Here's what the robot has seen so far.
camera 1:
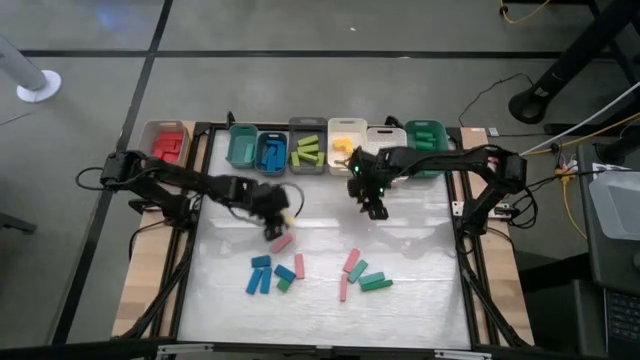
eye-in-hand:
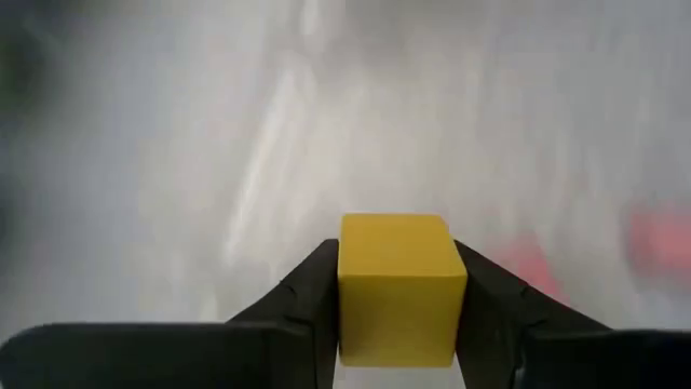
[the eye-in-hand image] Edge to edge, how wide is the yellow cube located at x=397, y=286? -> Approx. 1.1 inches.
